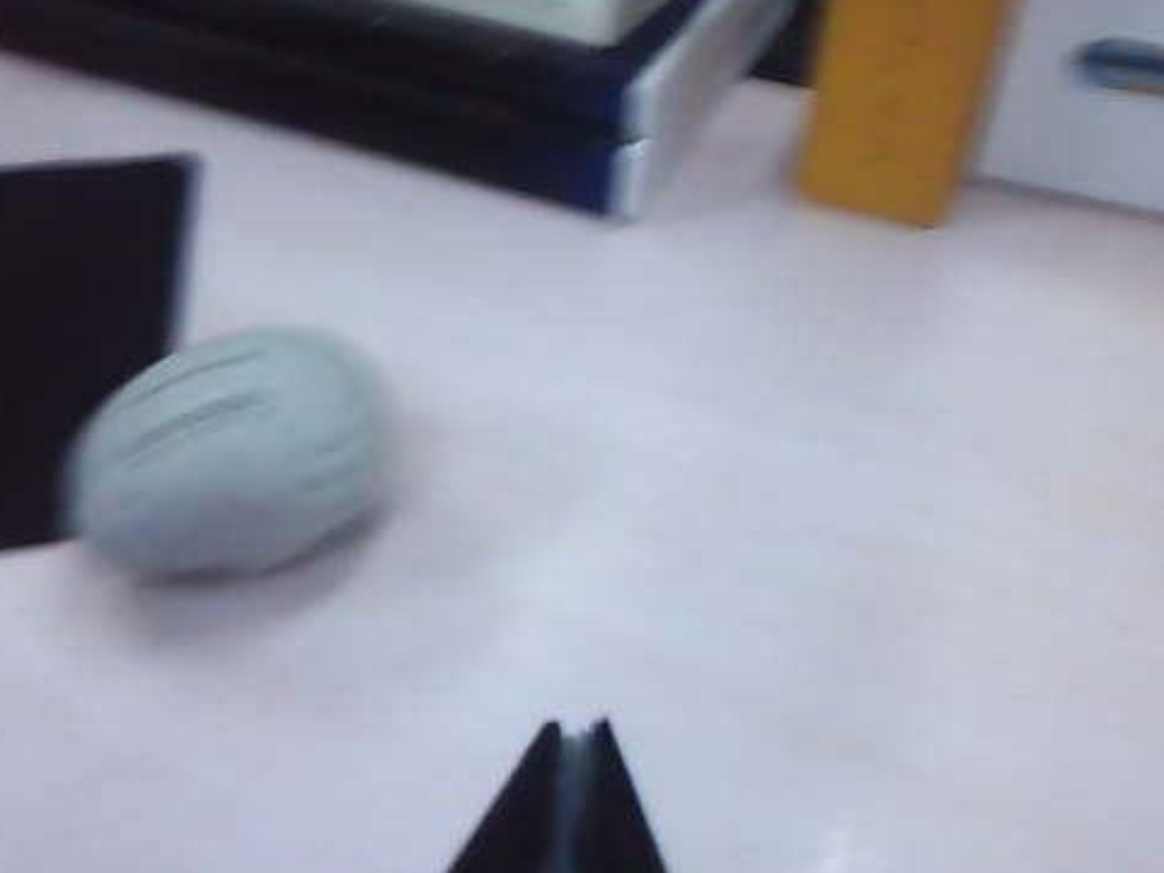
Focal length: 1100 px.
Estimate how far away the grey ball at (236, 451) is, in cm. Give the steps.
Real size ≈ 7.2 cm
Edge pixels: (68, 462), (389, 442)
Size in pixels = √((389 − 68)² + (462 − 442)²) = 322 px
Depth = focal length × real size ÷ size in pixels = 1100 × 7.2 ÷ 322 = 24.6 cm
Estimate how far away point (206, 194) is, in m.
0.40
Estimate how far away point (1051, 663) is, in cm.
27.1
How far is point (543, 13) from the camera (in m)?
0.40
